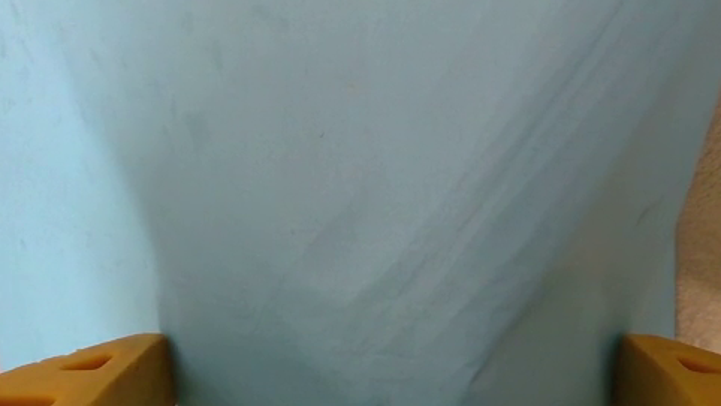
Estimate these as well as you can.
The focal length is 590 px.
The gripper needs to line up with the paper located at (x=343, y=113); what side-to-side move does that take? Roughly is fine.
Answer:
left: 8 mm
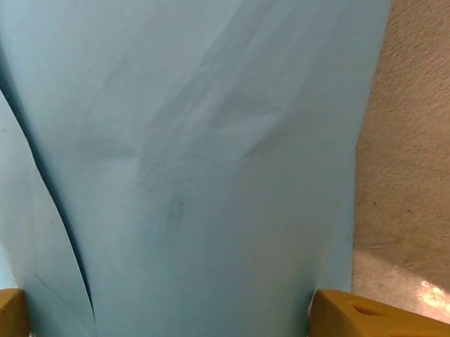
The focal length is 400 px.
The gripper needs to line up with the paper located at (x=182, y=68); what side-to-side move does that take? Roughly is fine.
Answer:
right: 2 mm
